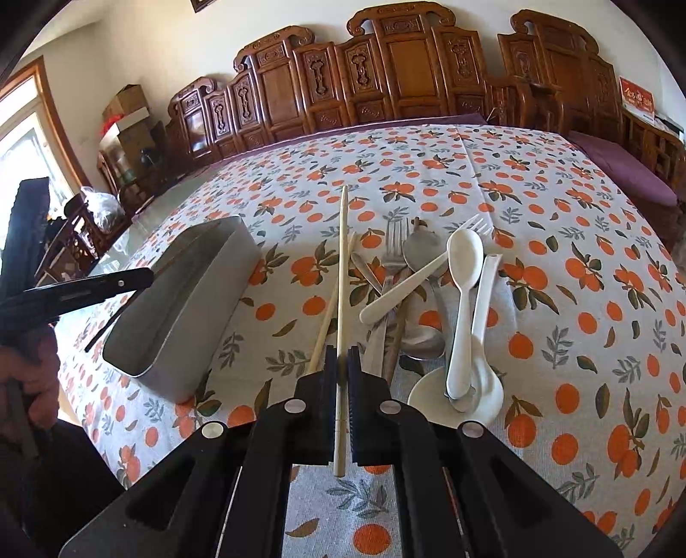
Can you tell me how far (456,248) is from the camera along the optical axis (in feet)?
0.714

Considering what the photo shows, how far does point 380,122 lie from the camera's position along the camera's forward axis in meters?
1.025

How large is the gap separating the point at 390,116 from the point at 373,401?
51.67 inches

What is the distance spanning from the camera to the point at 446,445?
0.066 meters

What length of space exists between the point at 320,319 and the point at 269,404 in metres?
0.081

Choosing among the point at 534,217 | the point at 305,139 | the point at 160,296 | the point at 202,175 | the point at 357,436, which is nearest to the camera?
the point at 357,436

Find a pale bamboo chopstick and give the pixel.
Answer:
(342, 275)

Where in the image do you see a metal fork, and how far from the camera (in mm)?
[395, 249], 254 mm

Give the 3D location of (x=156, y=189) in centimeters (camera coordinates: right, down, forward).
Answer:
(-134.8, -72.9, 147.7)

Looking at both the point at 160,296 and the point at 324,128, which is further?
the point at 324,128

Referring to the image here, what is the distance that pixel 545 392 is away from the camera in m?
0.126

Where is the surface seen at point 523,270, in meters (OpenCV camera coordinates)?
(0.162, -0.017, 0.195)

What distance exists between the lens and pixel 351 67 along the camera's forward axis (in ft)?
3.096

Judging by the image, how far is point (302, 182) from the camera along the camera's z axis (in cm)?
43.4

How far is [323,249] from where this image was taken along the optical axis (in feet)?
0.925

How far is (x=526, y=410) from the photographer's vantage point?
0.406 ft

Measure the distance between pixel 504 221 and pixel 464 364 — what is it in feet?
0.606

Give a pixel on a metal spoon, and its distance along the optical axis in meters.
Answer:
(422, 253), 0.238 meters

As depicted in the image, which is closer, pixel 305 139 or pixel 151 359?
pixel 151 359

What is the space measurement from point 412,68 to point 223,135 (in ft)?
3.913
